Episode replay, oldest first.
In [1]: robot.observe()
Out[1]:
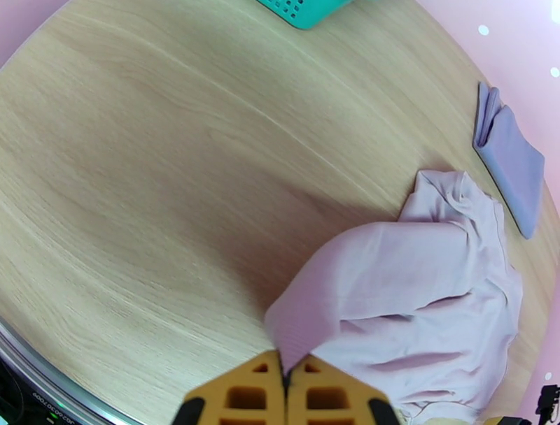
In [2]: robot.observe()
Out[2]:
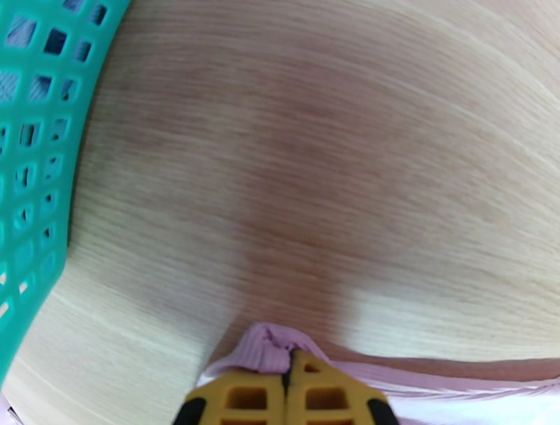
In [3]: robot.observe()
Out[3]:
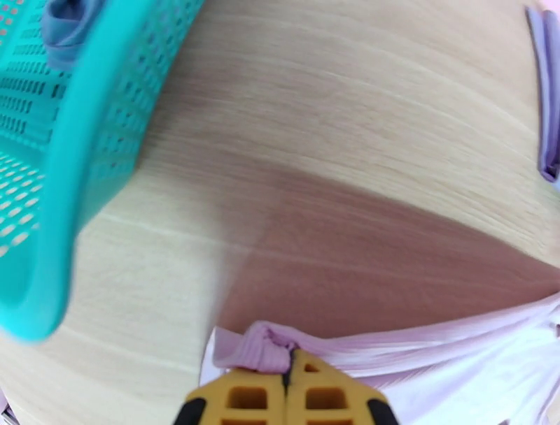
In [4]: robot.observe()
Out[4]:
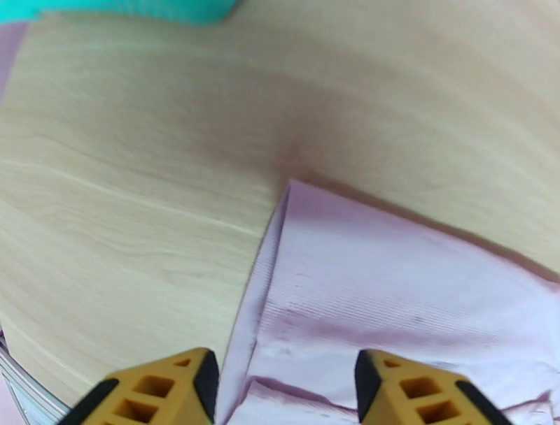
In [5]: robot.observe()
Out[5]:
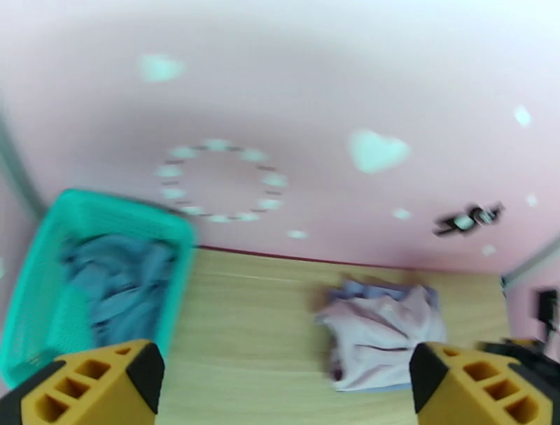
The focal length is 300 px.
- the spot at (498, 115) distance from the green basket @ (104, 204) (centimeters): 57.1
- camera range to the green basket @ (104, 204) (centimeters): 39.4
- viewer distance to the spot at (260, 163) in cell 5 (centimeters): 36.0
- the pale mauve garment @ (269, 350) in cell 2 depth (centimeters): 8.4
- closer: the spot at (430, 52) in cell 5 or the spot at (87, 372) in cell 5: spot at (87, 372) in cell 5
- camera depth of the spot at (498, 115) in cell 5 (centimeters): 26.9
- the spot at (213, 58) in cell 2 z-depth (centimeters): 6.8
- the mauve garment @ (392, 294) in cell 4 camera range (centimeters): 16.0
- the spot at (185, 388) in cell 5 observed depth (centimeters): 37.0
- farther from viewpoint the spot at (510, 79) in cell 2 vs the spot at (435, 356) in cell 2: spot at (435, 356) in cell 2
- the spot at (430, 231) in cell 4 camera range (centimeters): 15.3
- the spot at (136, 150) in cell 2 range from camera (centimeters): 7.6
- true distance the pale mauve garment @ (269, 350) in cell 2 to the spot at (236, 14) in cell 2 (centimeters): 9.8
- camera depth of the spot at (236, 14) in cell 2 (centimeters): 6.4
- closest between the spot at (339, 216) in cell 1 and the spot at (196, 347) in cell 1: spot at (196, 347) in cell 1
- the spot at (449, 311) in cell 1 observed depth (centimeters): 26.9
